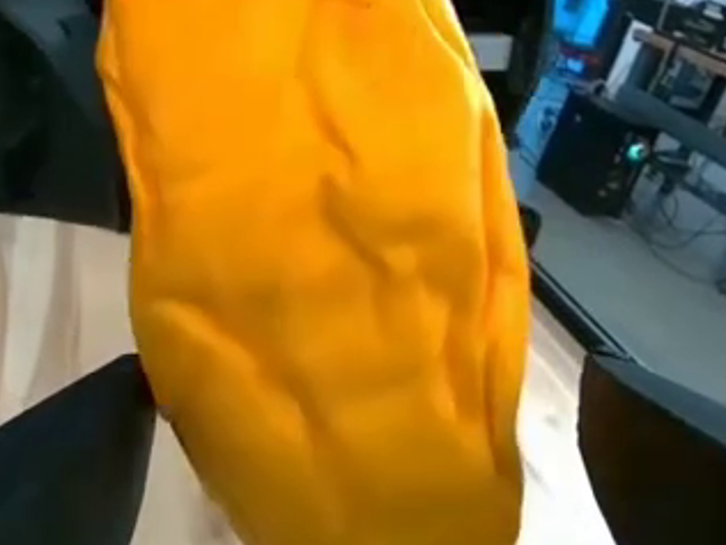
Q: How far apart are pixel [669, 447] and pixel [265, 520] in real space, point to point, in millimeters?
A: 47 mm
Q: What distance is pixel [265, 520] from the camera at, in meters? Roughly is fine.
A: 0.09 m
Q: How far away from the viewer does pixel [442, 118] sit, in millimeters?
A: 85 mm
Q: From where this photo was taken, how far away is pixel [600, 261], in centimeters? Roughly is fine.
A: 317 cm
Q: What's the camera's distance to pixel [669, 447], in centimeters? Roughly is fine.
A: 9 cm
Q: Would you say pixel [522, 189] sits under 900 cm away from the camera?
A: yes
